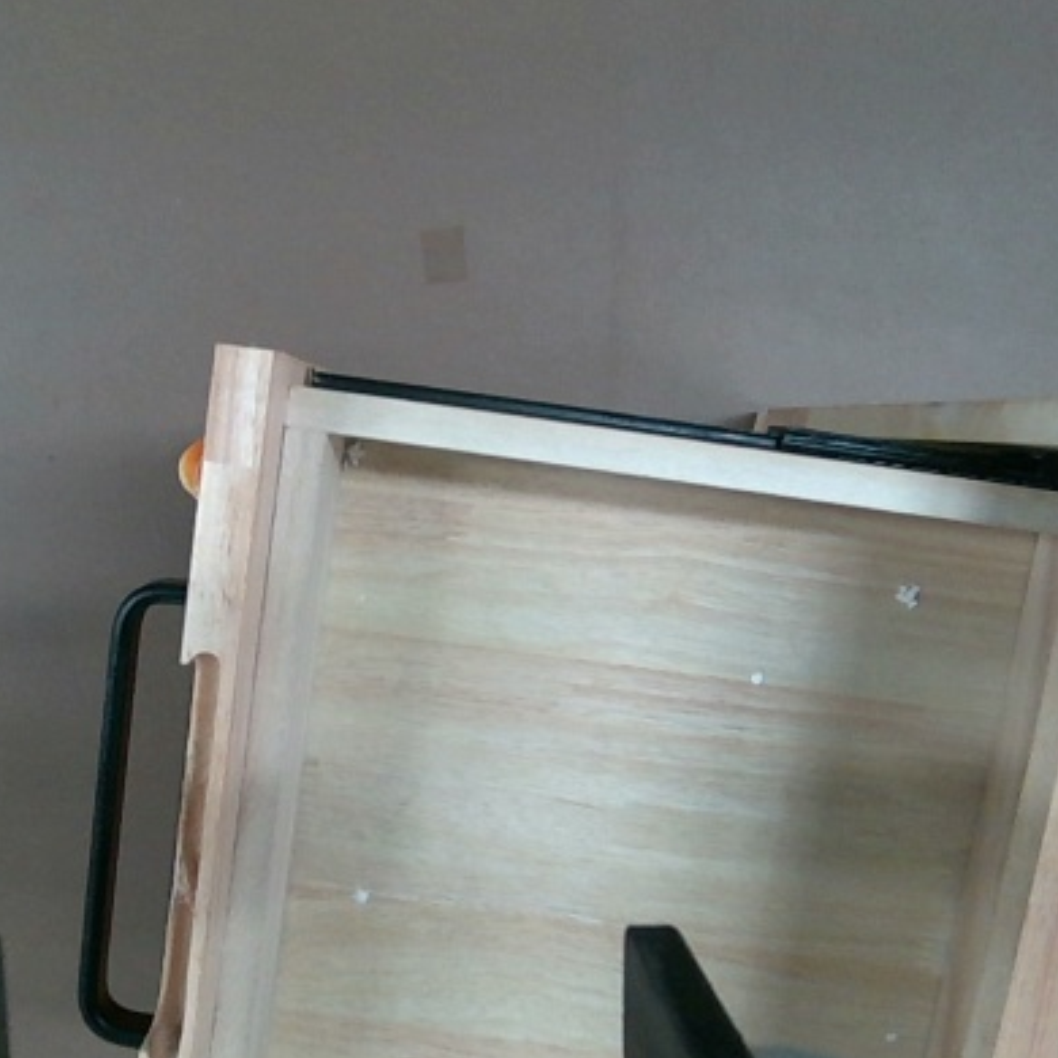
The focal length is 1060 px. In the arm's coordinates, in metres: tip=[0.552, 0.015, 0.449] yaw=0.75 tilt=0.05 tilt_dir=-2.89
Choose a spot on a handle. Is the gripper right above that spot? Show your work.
Handle: pixel (104, 817)
Going straight down, the gripper lands at: (380, 612)
Offset right in the picture: about -0.095 m
Offset up in the picture: about -0.062 m
Picture right, in the arm's axes = (cos(yaw), sin(yaw)) = (cos(0.75), sin(0.75)) = (0.732, 0.682)
Picture up, in the arm's axes = (-sin(yaw), cos(yaw)) = (-0.682, 0.732)
Move = offset right * picture right + offset up * picture up = -0.095 * (0.732, 0.682) + (-0.062) * (-0.682, 0.732) = (-0.027, -0.110) m
New position = tip + move = (0.552, 0.015) + (-0.027, -0.110) = (0.525, -0.095) m
Length of the move = sqrt((-0.027)^2 + (-0.110)^2) = 0.113 m
Lined up (within 0.02 m)? 0.113 >= 0.02, so no
